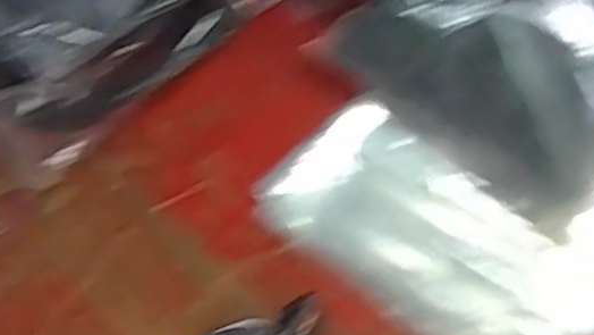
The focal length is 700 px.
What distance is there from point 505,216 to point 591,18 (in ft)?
0.692

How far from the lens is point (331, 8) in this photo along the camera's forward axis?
0.701 metres

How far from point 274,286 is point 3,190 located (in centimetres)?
23.8

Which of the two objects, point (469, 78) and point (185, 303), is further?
point (469, 78)

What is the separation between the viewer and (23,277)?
1.811 feet

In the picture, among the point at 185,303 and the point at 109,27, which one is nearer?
the point at 185,303

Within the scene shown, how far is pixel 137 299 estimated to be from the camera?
53.5cm

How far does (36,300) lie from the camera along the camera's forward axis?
538 mm

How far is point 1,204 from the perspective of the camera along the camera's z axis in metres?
0.581

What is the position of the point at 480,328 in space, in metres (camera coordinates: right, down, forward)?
(0.140, 0.123, 0.521)

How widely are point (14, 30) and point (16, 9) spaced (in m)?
0.050

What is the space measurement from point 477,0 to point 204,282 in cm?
35.1

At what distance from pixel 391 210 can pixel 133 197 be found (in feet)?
0.699

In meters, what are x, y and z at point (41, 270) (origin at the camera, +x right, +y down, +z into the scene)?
(-0.196, 0.080, 0.552)

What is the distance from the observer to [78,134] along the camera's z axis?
1.957 ft

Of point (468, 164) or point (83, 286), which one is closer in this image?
point (83, 286)

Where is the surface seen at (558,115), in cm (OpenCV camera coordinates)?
(22.0, -4.4, 57.7)

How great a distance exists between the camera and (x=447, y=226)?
57.1cm

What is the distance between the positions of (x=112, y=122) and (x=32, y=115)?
62mm

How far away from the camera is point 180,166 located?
23.78 inches

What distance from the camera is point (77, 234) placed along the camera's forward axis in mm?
567
